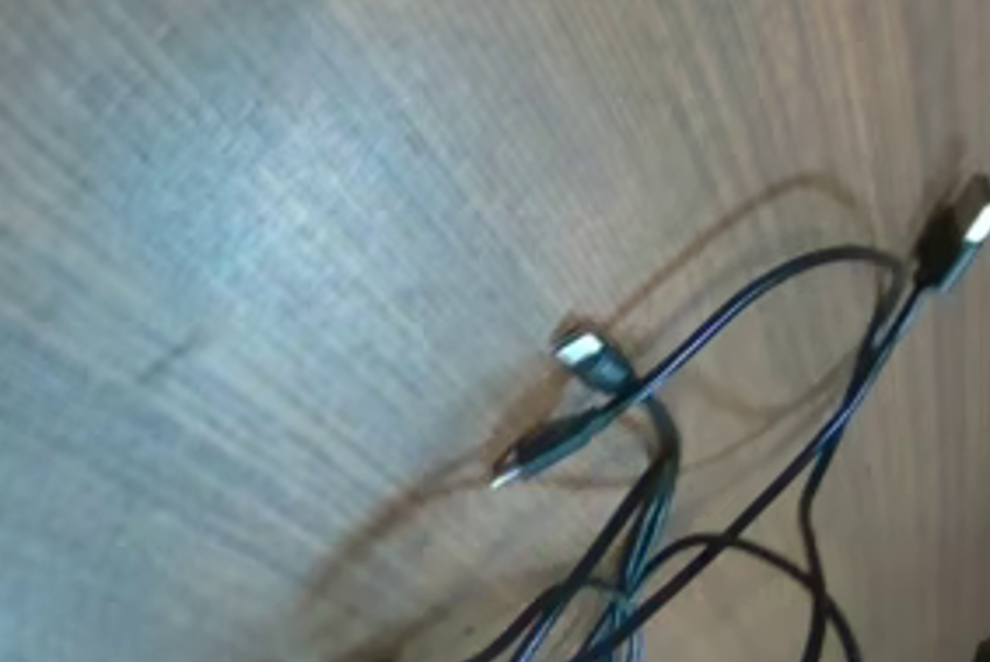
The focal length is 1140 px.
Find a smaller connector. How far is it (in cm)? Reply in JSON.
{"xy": [963, 222], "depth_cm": 29.1}
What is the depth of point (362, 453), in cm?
21.8
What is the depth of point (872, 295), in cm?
29.9
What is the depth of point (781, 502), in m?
0.355
